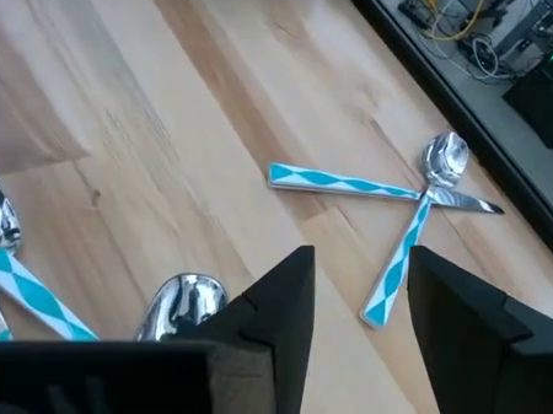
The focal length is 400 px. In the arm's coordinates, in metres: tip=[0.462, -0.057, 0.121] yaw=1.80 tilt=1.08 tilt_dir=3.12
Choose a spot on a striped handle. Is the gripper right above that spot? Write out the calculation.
Striped handle: pixel (375, 313)
Spot straight below the gripper: (245, 368)
Error right in the picture ≈ 0.072 m
Error up in the picture ≈ 0.037 m
Picture right, in the arm's axes = (cos(yaw), sin(yaw)) = (cos(1.80), sin(1.80)) = (-0.227, 0.974)
Picture up, in the arm's axes = (-sin(yaw), cos(yaw)) = (-0.974, -0.227)
Move = error right × picture right + error up × picture up = 0.072 × (-0.227, 0.974) + 0.037 × (-0.974, -0.227) = (-0.052, 0.062) m
Target = tip + move = (0.462, -0.057) + (-0.052, 0.062) = (0.410, 0.005) m
Length of the move = √((-0.052)² + 0.062²) = 0.081 m
Lined up (within 0.02 m)? 0.081 ≥ 0.02, so no
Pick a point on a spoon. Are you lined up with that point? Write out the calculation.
Spoon: pixel (446, 154)
Spot straight below the gripper: (245, 368)
Error right in the picture ≈ 0.147 m
Error up in the picture ≈ 0.185 m
Picture right, in the arm's axes = (cos(yaw), sin(yaw)) = (cos(1.80), sin(1.80)) = (-0.227, 0.974)
Picture up, in the arm's axes = (-sin(yaw), cos(yaw)) = (-0.974, -0.227)
Move = error right × picture right + error up × picture up = 0.147 × (-0.227, 0.974) + 0.185 × (-0.974, -0.227) = (-0.214, 0.101) m
Target = tip + move = (0.462, -0.057) + (-0.214, 0.101) = (0.248, 0.044) m
Length of the move = √((-0.214)² + 0.101²) = 0.237 m
Lined up (within 0.02 m)? 0.237 ≥ 0.02, so no
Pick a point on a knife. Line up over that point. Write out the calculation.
Knife: pixel (288, 176)
Spot straight below the gripper: (245, 368)
Error right in the picture ≈ 0.010 m
Error up in the picture ≈ 0.116 m
Picture right, in the arm's axes = (cos(yaw), sin(yaw)) = (cos(1.80), sin(1.80)) = (-0.227, 0.974)
Picture up, in the arm's axes = (-sin(yaw), cos(yaw)) = (-0.974, -0.227)
Move = error right × picture right + error up × picture up = 0.010 × (-0.227, 0.974) + 0.116 × (-0.974, -0.227) = (-0.115, -0.017) m
Target = tip + move = (0.462, -0.057) + (-0.115, -0.017) = (0.347, -0.074) m
Length of the move = √((-0.115)² + (-0.017)²) = 0.116 m
Lined up before the move (within 0.02 m)? 0.116 ≥ 0.02, so no
